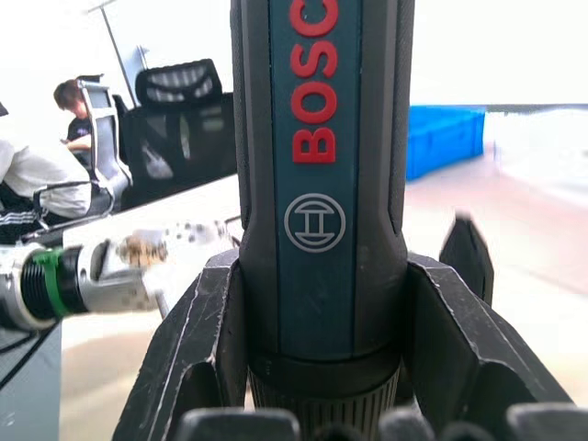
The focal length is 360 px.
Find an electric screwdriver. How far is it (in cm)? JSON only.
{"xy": [322, 68], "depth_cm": 6.1}
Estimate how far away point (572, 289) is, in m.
0.29
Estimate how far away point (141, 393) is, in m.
0.05
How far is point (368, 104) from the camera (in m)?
0.06
